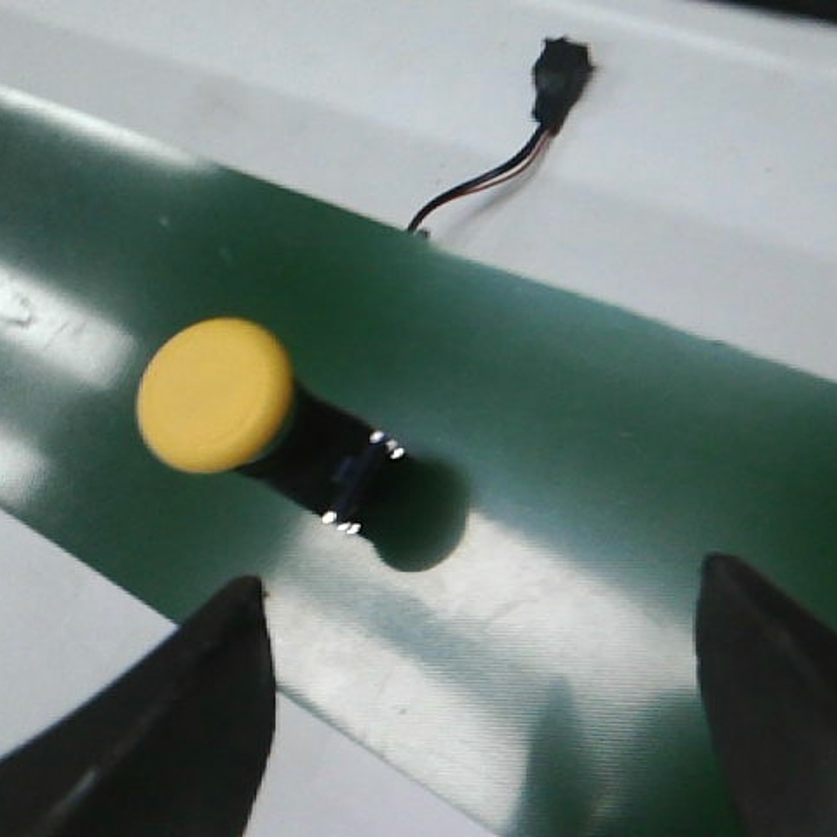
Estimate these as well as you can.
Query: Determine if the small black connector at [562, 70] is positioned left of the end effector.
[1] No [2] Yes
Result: 1
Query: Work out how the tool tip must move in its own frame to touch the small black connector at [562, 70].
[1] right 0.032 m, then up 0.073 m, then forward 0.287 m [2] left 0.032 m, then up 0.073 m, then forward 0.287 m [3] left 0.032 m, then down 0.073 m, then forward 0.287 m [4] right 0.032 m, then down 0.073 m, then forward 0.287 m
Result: 1
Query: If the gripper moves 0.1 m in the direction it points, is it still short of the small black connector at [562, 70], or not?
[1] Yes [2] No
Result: 1
